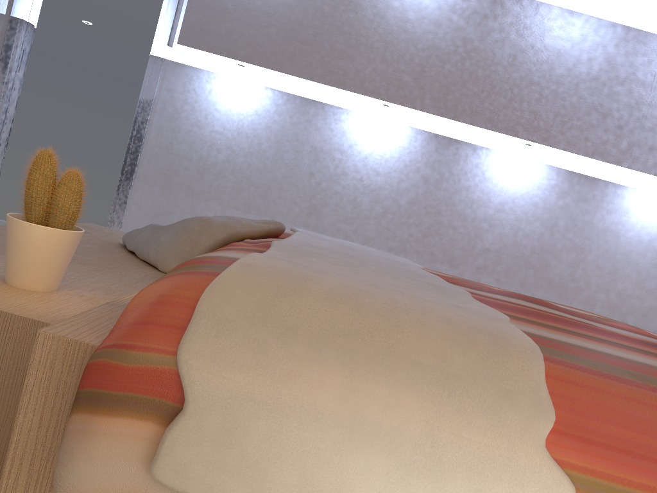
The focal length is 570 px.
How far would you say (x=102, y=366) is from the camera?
2.22 feet

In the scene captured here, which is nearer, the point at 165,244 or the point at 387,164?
the point at 165,244

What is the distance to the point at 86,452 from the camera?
26.6 inches

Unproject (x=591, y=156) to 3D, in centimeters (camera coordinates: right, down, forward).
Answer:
(163, -56, 353)

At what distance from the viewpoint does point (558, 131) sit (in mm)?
3522

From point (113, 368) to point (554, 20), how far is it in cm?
360

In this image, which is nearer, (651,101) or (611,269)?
(651,101)

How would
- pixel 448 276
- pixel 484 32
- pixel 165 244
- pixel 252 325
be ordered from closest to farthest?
pixel 252 325 → pixel 165 244 → pixel 448 276 → pixel 484 32

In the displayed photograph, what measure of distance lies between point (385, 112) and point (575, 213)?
4.67ft

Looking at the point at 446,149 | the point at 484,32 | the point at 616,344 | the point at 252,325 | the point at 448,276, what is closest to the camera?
the point at 252,325

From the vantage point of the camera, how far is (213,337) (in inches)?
27.4

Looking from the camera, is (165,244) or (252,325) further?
(165,244)

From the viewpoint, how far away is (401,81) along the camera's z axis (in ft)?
11.5

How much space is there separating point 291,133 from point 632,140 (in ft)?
7.01

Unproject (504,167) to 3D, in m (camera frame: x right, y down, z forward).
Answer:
(1.16, -0.52, 3.75)

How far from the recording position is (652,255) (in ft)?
12.4

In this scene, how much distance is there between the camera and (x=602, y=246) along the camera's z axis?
378cm

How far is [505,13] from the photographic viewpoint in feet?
11.4

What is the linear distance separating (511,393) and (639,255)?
356 centimetres

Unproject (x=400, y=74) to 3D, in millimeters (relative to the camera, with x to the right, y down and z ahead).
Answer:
(444, -1060, 3500)

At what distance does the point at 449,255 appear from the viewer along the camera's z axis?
3.78 meters

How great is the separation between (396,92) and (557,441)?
3039 mm

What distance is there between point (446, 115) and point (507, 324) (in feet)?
9.24
